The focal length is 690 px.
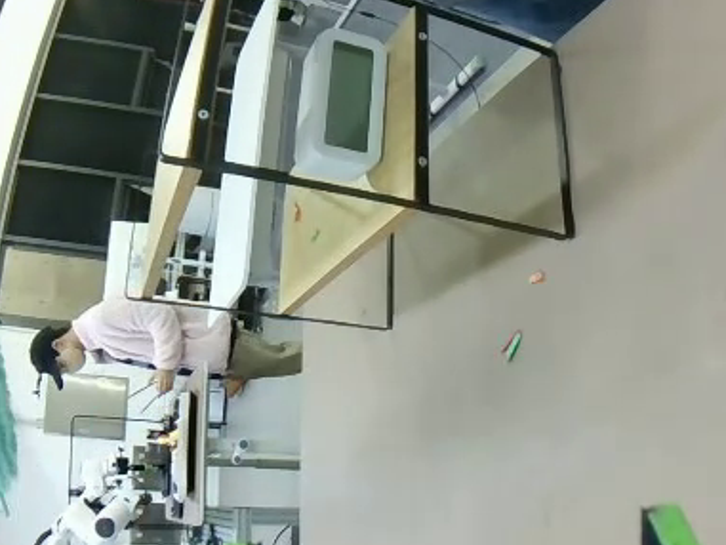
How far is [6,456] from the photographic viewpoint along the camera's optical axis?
25.50 inches

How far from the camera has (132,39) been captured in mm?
5975

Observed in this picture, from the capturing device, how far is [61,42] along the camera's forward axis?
568.7 centimetres

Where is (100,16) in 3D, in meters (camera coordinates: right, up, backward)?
(-2.490, 2.413, -5.832)

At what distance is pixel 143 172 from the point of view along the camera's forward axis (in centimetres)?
602.5

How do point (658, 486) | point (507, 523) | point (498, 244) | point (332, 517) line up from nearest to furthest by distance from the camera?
point (658, 486), point (507, 523), point (498, 244), point (332, 517)

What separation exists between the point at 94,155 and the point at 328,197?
568.3 cm

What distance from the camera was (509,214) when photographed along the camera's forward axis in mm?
701

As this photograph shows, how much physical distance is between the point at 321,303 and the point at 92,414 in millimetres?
4839

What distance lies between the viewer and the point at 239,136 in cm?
240.7

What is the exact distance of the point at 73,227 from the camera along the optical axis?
5749 mm

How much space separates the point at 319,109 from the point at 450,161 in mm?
301

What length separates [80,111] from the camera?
18.882 feet

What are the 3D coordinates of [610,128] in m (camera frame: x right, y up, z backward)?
(0.214, 0.129, -0.566)

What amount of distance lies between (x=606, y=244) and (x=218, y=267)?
1.975 meters

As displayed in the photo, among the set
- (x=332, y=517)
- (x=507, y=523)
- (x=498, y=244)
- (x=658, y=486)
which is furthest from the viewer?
(x=332, y=517)

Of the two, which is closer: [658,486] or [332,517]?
[658,486]

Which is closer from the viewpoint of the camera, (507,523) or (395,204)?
(395,204)

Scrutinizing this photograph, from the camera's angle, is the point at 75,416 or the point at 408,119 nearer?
the point at 408,119

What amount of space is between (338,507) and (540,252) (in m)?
0.601

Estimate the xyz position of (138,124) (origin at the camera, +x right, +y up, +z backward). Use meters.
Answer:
(-2.080, 1.371, -6.018)

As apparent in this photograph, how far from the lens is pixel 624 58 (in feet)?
1.833

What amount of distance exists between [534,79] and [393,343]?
0.408 meters
